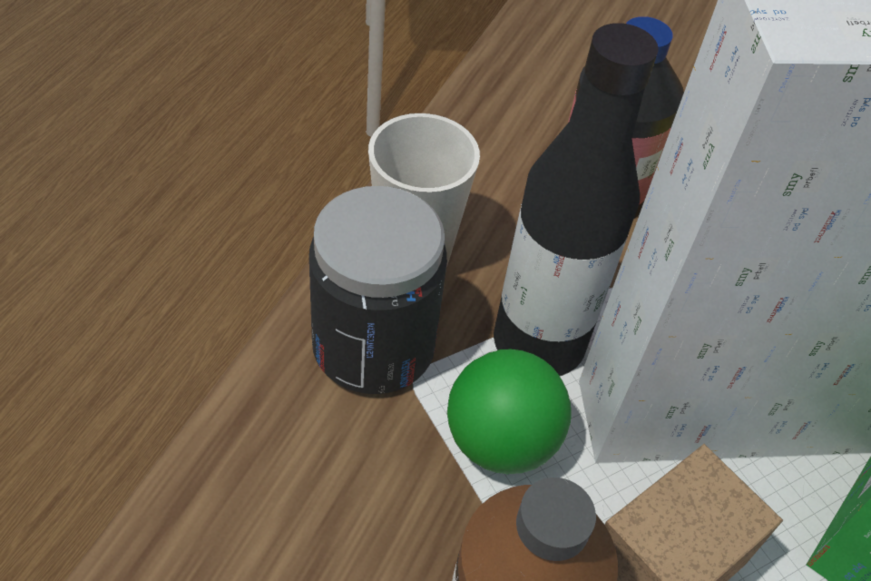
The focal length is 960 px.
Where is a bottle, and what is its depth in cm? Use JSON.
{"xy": [537, 536], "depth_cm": 37.4}
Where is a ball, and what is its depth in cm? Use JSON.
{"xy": [509, 411], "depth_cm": 50.5}
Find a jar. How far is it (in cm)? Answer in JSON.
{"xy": [376, 288], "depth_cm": 49.7}
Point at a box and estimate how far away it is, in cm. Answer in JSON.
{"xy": [691, 525], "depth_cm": 47.9}
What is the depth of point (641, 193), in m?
0.67
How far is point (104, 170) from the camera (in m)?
1.94
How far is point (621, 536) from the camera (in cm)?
47.2
